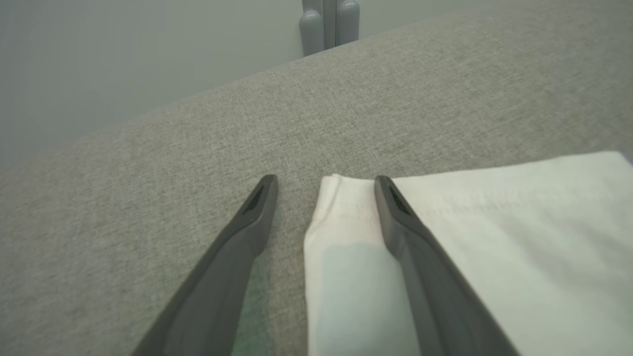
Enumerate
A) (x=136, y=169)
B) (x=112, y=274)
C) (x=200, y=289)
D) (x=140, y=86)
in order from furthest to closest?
(x=140, y=86)
(x=136, y=169)
(x=112, y=274)
(x=200, y=289)

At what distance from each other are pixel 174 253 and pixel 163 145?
57 millimetres

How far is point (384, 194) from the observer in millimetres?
90

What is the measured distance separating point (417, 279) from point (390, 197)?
0.030 meters

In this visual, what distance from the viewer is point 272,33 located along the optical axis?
389 millimetres

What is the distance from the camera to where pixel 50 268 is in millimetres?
90

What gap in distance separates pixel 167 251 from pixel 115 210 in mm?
34

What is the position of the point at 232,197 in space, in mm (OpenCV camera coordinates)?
(-35, 11, 99)

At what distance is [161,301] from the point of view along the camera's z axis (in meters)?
0.081

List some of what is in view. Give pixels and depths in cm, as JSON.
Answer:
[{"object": "plain wall", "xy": [99, 59], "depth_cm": 33.1}]

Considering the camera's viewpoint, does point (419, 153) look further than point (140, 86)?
No

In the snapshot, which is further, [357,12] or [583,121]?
[357,12]

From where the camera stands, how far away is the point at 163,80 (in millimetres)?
392

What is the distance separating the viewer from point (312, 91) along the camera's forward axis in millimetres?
131

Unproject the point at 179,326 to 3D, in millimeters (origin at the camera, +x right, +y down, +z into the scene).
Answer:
(-30, 34, 51)

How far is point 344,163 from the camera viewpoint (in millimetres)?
104

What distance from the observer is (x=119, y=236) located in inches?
3.71
